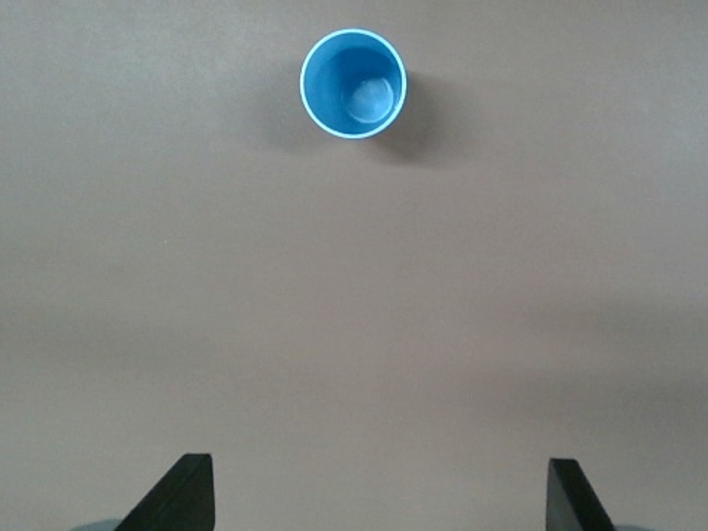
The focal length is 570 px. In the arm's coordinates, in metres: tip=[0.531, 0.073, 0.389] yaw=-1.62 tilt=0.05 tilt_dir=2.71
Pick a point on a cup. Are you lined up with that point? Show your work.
Cup: pixel (352, 83)
Spot straight below the gripper: (415, 257)
Offset right in the image ≈ -0.054 m
Offset up in the image ≈ 0.163 m
Image right, in the arm's axes = (cos(yaw), sin(yaw)) = (cos(-1.62), sin(-1.62)) = (-0.049, -0.999)
Image up, in the arm's axes = (-sin(yaw), cos(yaw)) = (0.999, -0.049)
Move = offset right × image right + offset up × image up = -0.054 × (-0.049, -0.999) + 0.163 × (0.999, -0.049) = (0.165, 0.046) m
New position = tip + move = (0.531, 0.073) + (0.165, 0.046) = (0.696, 0.119) m
Length of the move = √(0.165² + 0.046²) = 0.171 m
Lined up (within 0.02 m)? 0.171 ≥ 0.02, so no
